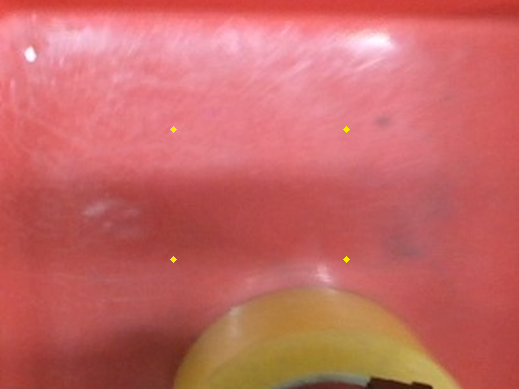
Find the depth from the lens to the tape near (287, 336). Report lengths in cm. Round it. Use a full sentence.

The photo places the tape near (287, 336) at a depth of 18 centimeters.

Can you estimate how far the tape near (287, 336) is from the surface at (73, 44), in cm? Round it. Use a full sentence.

The Euclidean distance from the surface at (73, 44) to the tape near (287, 336) measures 13 centimeters.

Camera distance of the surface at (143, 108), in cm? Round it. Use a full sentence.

From the lens, the surface at (143, 108) is about 24 centimeters away.

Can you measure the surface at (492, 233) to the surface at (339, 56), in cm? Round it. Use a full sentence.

Taking depth into account, the surface at (492, 233) and the surface at (339, 56) are 9 centimeters apart.

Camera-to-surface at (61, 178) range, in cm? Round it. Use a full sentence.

Relative to the camera, the surface at (61, 178) sits at a depth of 24 centimeters.

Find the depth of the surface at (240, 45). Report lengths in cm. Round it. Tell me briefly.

The surface at (240, 45) sits 24 centimeters from the camera.

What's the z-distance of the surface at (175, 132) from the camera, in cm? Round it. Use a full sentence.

Looking through the camera, the surface at (175, 132) is about 24 centimeters away.

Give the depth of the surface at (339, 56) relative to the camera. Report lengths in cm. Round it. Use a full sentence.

The camera is separated from the surface at (339, 56) by 24 centimeters.

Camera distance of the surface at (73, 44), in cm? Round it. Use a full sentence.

In camera coordinates, the surface at (73, 44) has a depth of 24 centimeters.

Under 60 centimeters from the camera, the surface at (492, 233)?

yes

